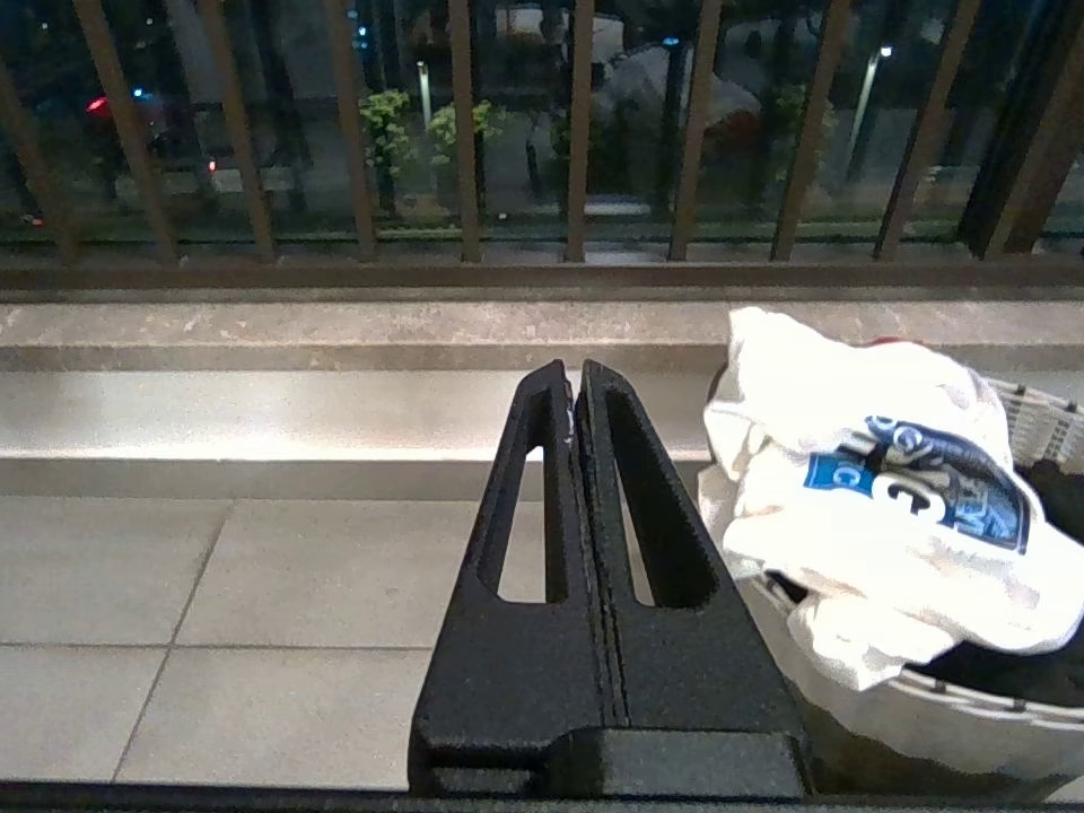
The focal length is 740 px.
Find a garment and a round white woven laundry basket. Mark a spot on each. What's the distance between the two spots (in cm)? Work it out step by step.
Garment: pixel (864, 498), depth ≈ 49.6 cm
Round white woven laundry basket: pixel (915, 737), depth ≈ 50.5 cm
Offset in the image plane ≈ 17.1 cm
Depth offset = 50.5 − 49.6 = 0.9 cm
Distance = √(offset in the image plane² + depth offset²) = √(17.1² + 0.9²) = 17.1 cm
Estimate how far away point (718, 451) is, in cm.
57.6
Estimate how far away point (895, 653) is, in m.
0.471
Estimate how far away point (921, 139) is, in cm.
82.1
